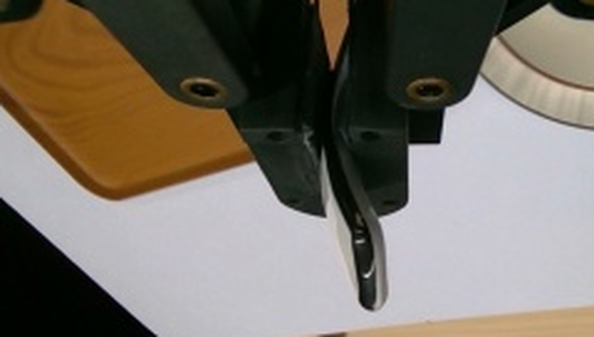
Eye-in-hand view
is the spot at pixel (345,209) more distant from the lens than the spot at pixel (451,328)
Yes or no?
no
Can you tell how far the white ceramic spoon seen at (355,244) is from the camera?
Approximately 0.089 m.
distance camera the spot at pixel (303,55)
Estimated at 0.087 m.
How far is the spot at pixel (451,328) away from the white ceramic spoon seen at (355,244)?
About 0.463 m apart.
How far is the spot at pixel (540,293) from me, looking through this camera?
That's 0.390 m.
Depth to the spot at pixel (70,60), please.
Somewhere near 0.441 m.
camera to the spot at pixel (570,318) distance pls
I'd say 0.436 m.
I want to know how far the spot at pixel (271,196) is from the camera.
It's 0.447 m away.
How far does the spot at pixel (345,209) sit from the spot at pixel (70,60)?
It comes to 0.403 m.
